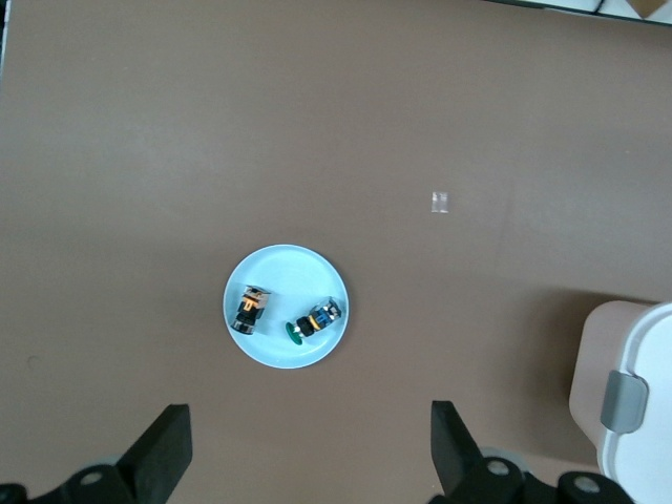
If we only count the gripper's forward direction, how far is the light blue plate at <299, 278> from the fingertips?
around 0.441 m
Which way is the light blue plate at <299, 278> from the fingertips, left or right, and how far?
0.049 m left
